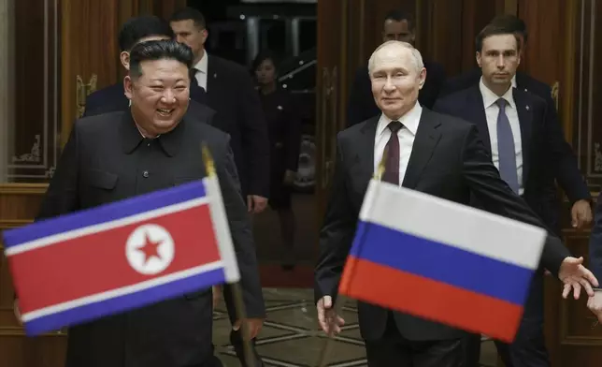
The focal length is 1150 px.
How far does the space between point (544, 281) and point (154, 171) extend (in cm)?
269

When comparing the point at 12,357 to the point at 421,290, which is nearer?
the point at 421,290

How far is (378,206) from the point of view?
9.18ft

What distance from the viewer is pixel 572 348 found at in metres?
5.32

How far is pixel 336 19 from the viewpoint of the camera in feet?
23.1

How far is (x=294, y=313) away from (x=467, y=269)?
13.9ft

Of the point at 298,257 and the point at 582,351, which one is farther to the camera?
the point at 298,257

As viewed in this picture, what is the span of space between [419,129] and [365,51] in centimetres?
351

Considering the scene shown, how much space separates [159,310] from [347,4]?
4.20 m

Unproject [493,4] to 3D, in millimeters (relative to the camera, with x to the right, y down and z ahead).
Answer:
(1114, -1038, 6645)

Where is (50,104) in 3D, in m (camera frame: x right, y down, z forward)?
(-1.16, -0.37, 5.31)

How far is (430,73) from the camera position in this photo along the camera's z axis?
566 cm

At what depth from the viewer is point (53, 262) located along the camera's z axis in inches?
112

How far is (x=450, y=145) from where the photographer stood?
352cm

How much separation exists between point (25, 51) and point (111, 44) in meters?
0.40

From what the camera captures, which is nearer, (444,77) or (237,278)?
(237,278)

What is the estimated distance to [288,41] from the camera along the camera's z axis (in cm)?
1409

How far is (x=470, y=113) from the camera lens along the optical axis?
4.70m

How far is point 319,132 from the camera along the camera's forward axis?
7.23m

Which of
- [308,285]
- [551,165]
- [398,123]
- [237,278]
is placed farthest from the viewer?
[308,285]

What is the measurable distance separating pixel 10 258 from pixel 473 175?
4.68 feet

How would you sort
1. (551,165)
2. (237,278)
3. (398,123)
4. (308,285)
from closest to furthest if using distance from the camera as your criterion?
(237,278), (398,123), (551,165), (308,285)

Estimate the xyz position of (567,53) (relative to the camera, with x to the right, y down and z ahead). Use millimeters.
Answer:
(1221, -592, 5242)
